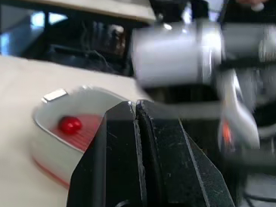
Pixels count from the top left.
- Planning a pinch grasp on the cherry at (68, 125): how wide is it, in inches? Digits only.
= 1.4
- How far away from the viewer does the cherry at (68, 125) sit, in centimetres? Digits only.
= 42.2
